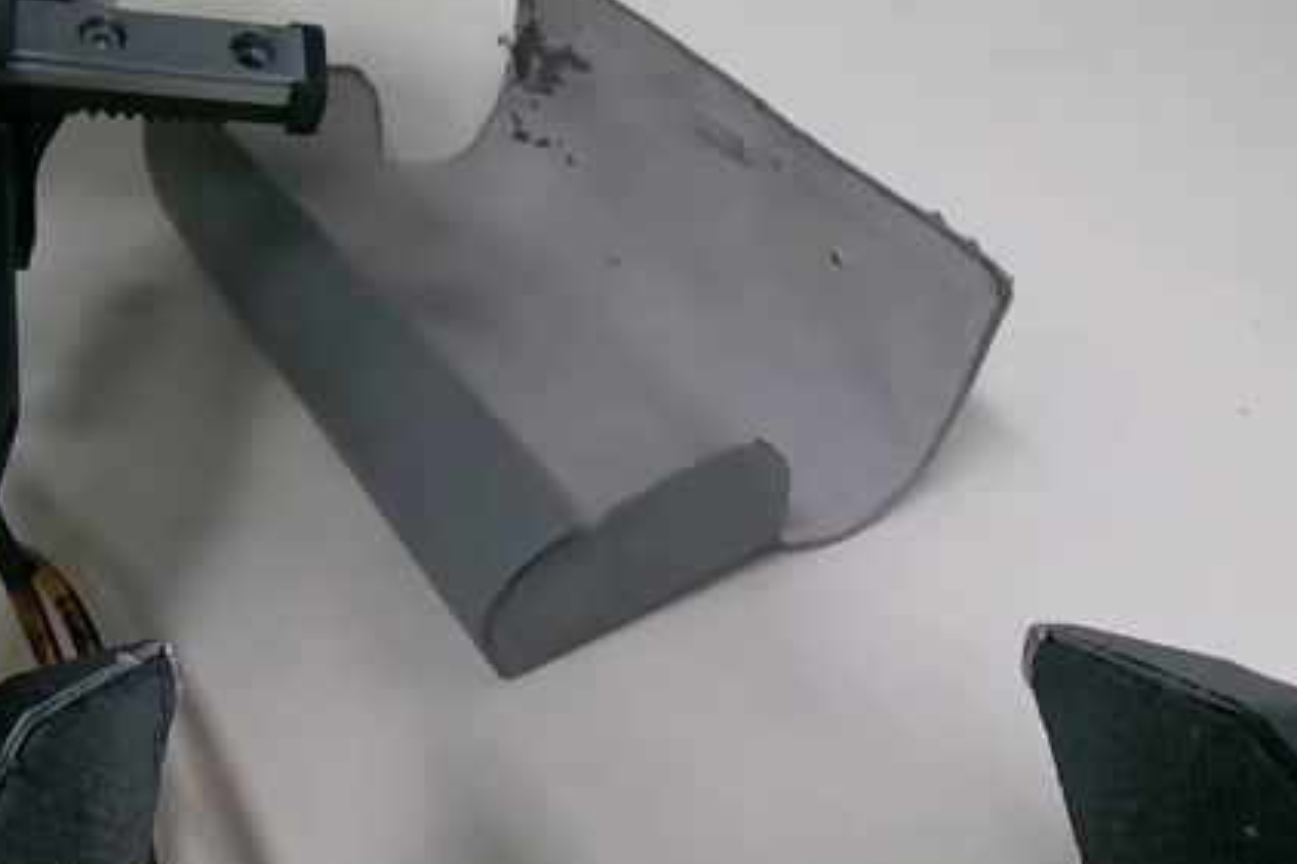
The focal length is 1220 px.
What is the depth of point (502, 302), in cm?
26.2
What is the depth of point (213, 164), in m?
0.242
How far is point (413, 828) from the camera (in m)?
0.179
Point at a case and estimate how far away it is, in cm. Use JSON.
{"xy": [563, 336], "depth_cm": 25.7}
